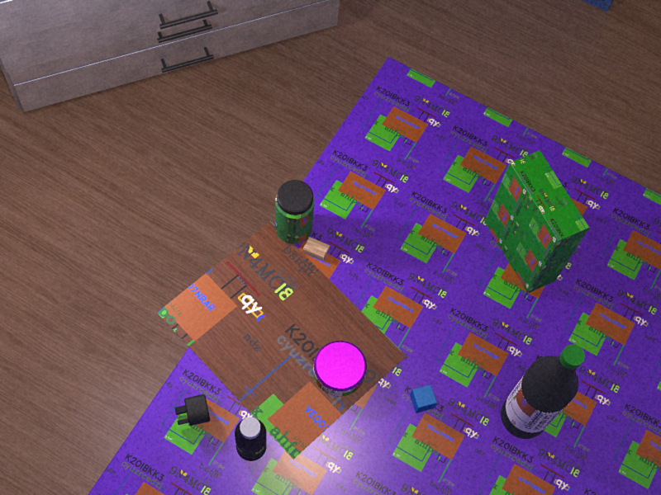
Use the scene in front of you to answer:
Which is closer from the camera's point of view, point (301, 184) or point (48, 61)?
point (301, 184)

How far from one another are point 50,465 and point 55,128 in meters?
0.860

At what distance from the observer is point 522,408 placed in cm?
155.0

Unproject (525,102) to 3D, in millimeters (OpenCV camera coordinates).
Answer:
(512, -381, 2724)

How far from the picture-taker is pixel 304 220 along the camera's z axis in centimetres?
169.5

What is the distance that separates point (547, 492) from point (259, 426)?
0.469 metres

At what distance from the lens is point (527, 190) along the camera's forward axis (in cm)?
160.1

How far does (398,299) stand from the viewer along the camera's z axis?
174.1 cm

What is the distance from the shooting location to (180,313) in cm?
170.8

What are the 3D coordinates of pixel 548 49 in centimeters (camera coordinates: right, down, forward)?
(58.8, -53.5, 280.0)

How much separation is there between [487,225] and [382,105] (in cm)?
30.2

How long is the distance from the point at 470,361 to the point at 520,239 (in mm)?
217

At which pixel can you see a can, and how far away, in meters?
[340,368], 1.646 meters

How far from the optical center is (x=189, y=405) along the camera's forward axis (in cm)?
160.2

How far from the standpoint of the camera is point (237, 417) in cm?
164.1

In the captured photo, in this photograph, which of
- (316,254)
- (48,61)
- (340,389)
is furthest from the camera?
(48,61)

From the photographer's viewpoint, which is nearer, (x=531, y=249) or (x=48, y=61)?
(x=531, y=249)

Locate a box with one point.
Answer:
(534, 221)

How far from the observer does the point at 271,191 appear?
8.438 ft
